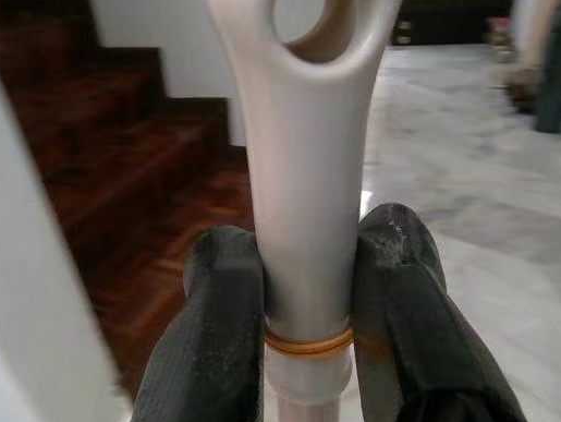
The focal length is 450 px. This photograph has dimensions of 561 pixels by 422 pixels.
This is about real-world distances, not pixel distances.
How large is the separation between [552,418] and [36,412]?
92.6cm

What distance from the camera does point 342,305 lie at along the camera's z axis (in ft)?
0.30

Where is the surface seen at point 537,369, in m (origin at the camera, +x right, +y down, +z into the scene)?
(0.558, 0.343, 0.955)

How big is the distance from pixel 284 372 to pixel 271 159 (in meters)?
0.05

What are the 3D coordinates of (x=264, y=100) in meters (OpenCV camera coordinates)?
(-0.003, -0.017, 0.068)

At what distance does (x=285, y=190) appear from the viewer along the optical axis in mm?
76

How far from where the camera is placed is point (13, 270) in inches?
21.60

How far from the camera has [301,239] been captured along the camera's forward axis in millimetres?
81

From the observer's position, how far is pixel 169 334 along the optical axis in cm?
6.7

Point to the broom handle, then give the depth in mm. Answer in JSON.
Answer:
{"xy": [304, 159], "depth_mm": 72}

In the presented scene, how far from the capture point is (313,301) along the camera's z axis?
0.289ft

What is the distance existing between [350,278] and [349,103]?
0.04 meters

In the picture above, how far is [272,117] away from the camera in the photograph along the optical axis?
69 mm

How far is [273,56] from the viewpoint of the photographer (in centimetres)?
6.3
